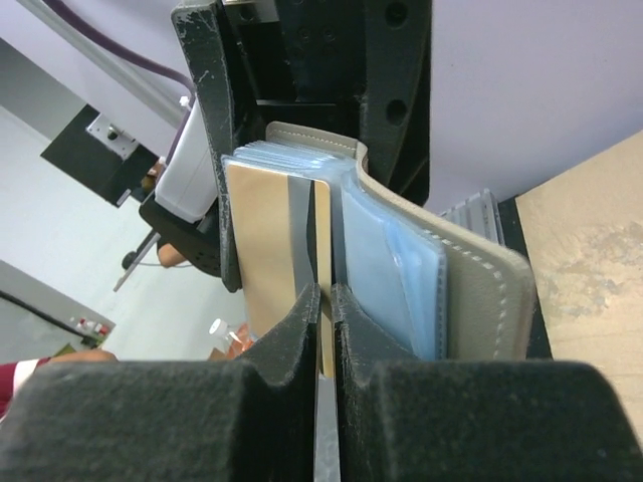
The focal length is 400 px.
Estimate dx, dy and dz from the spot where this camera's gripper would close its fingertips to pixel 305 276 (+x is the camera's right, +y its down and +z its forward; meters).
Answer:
(-0.007, -0.004, 0.002)

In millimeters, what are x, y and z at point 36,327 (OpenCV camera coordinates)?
(-1748, 489, 2335)

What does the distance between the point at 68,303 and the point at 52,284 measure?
0.148 meters

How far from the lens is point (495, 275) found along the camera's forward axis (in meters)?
0.083

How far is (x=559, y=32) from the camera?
480 mm

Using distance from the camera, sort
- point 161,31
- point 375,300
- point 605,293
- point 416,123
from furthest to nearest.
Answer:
point 161,31
point 605,293
point 416,123
point 375,300

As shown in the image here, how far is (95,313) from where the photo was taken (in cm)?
248.7

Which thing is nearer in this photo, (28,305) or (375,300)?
(375,300)

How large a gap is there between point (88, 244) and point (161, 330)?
74.0 centimetres

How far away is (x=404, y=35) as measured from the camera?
0.450 feet

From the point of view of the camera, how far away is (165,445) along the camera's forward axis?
0.031 meters

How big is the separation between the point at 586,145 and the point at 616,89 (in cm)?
8.3

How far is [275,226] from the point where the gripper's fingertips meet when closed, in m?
0.031

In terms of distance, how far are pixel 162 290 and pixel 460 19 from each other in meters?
2.669

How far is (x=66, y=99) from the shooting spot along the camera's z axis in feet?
9.317

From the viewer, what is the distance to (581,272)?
1.523 ft

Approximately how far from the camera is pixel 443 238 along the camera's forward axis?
0.093m

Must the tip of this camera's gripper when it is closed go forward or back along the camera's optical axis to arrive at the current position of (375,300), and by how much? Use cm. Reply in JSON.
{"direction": "back", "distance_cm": 3.0}

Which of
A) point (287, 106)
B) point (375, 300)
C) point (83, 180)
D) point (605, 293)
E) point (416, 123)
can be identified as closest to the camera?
point (375, 300)

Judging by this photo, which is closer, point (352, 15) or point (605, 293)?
point (352, 15)

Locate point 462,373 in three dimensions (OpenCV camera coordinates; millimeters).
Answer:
(12, 11, 34)

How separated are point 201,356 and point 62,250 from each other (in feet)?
3.692

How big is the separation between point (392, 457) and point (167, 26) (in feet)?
2.272

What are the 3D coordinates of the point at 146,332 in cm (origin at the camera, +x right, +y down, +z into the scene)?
(-120.5, 57.3, 259.6)

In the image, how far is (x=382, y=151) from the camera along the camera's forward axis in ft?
0.506

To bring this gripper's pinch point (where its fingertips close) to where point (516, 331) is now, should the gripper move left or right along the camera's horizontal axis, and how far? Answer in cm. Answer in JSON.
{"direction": "right", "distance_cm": 4.1}
